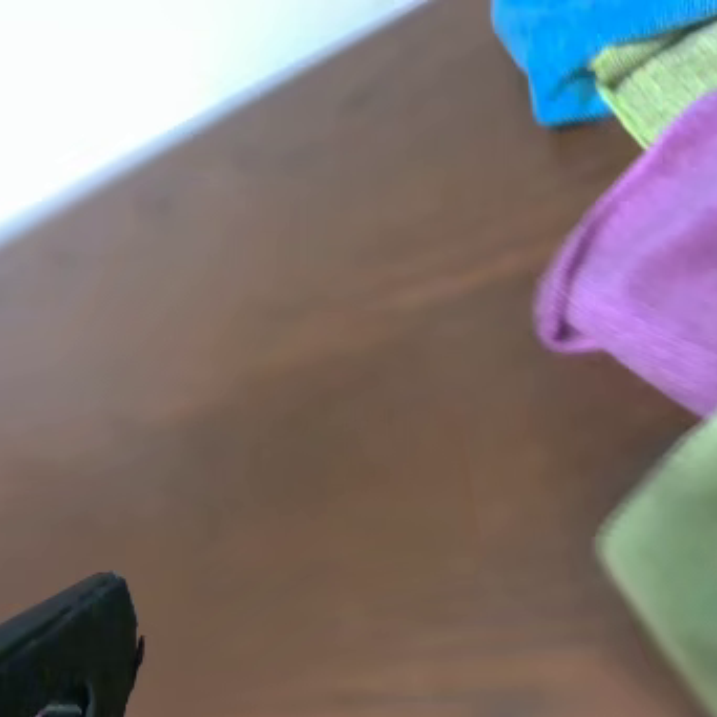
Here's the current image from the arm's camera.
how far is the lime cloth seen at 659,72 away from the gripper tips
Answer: about 296 millimetres
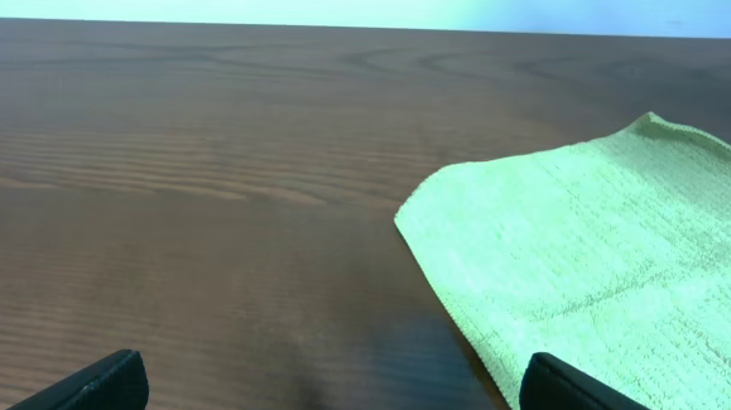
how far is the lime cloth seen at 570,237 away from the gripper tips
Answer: about 264 millimetres
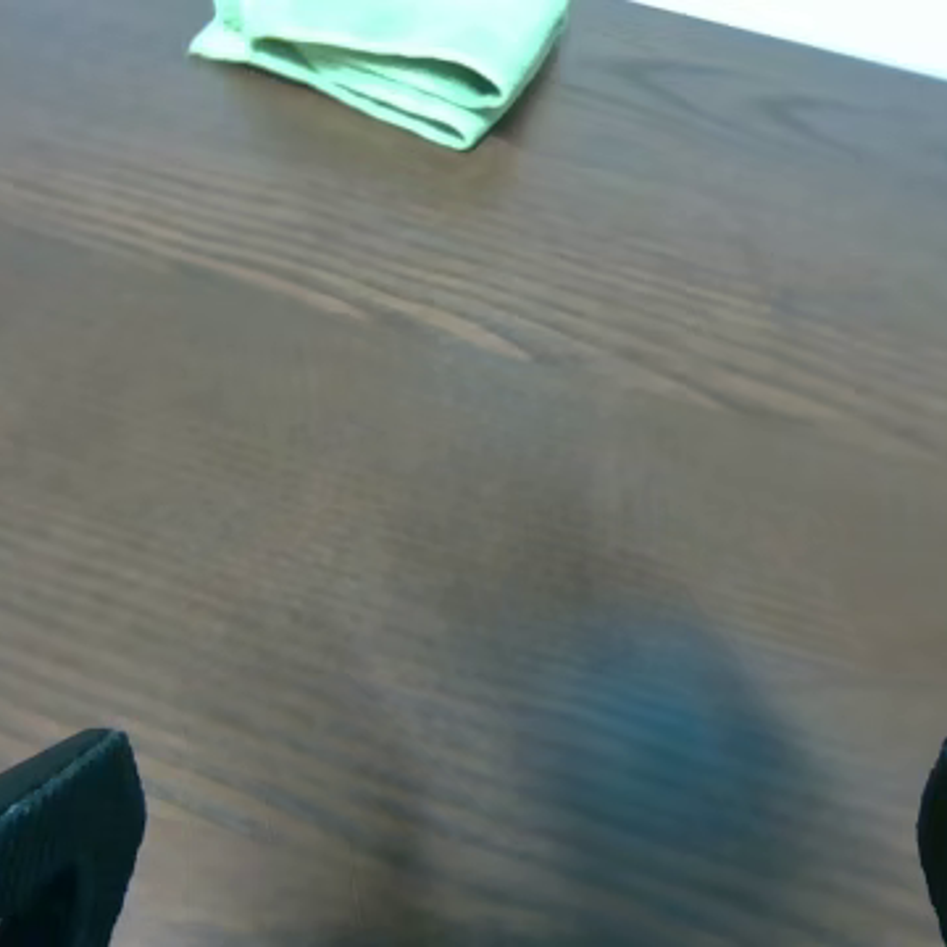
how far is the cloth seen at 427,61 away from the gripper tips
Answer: about 372 millimetres
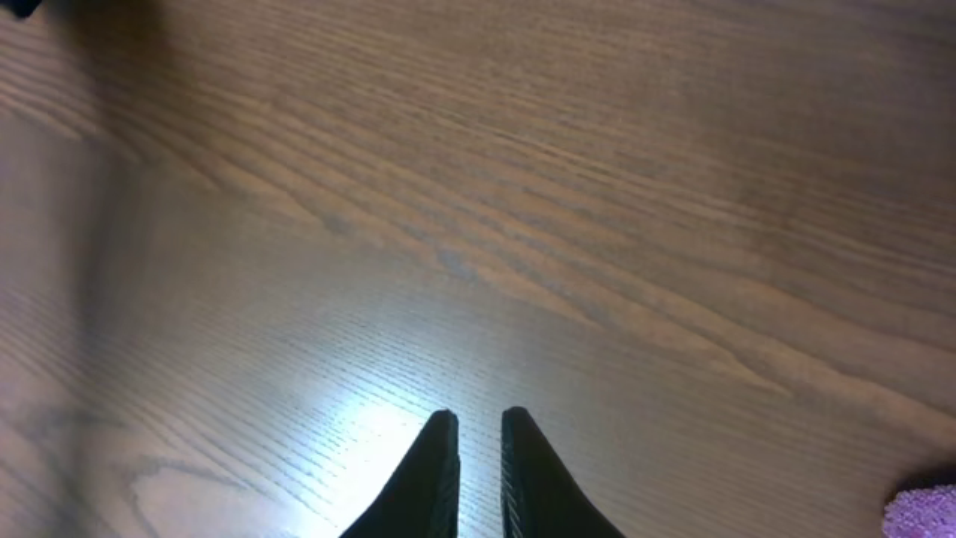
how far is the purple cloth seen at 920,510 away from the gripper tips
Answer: about 259 millimetres
